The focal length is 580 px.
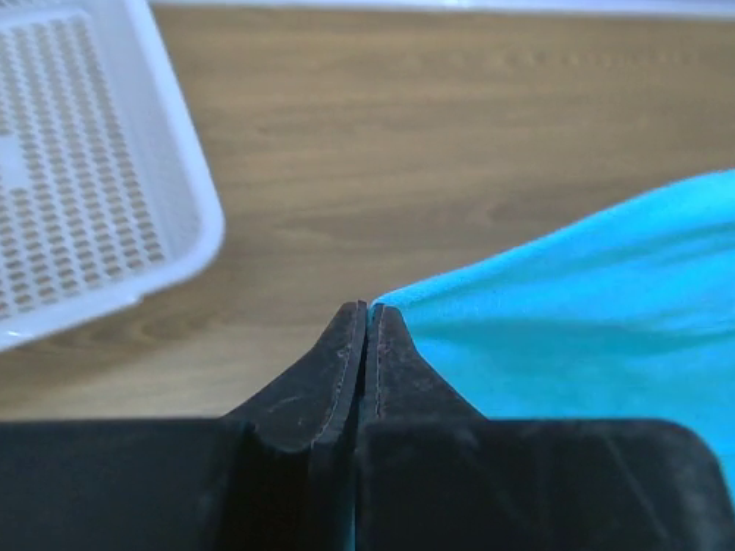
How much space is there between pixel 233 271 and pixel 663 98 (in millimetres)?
481

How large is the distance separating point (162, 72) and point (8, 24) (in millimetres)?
209

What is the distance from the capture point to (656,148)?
22.39 inches

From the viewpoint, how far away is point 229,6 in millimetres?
544

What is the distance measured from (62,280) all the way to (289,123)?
8.82 inches

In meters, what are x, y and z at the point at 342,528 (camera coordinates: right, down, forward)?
(-0.003, 0.030, 0.070)

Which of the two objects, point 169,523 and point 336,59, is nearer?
point 169,523

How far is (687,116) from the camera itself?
589 mm

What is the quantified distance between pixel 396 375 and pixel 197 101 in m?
0.47

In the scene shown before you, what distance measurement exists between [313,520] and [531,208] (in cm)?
49.9

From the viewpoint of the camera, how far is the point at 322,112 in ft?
1.71

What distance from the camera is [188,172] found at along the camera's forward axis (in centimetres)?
37.6

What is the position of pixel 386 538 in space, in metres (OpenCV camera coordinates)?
(0.001, 0.014, 0.031)

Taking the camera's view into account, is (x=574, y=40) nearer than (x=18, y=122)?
No

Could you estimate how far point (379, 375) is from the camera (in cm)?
9.5

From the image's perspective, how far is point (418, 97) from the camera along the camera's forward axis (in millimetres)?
544

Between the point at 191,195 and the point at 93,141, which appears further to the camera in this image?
the point at 93,141

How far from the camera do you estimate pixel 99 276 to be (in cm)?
43.8

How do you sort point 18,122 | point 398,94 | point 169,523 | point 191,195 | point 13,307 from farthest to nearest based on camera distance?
point 398,94 > point 18,122 > point 13,307 > point 191,195 > point 169,523

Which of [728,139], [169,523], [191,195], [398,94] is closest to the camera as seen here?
[169,523]

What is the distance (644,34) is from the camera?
618mm

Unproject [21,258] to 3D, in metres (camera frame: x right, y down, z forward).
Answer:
(-0.256, -0.013, 0.434)

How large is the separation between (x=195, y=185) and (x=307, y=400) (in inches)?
12.36
